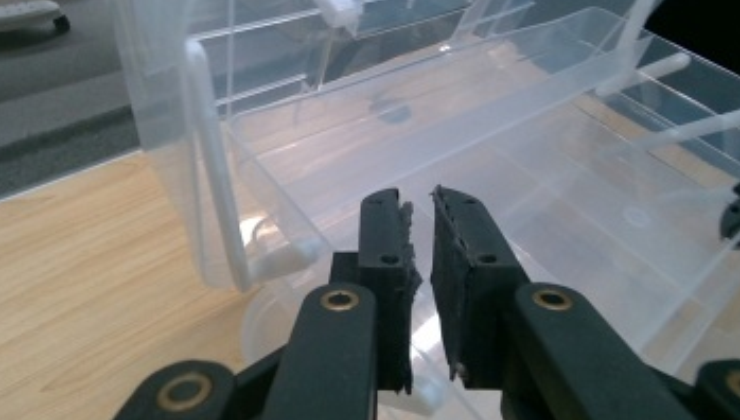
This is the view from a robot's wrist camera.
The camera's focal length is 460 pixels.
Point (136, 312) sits 32.7 cm from the camera.
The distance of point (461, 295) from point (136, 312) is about 31.2 cm.
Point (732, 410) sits 5.1 cm from the camera.
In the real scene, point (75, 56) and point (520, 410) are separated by 182.8 cm, point to point.
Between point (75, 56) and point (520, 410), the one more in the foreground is point (520, 410).
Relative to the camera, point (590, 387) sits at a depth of 5.3 cm.
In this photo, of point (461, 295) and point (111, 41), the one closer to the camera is point (461, 295).
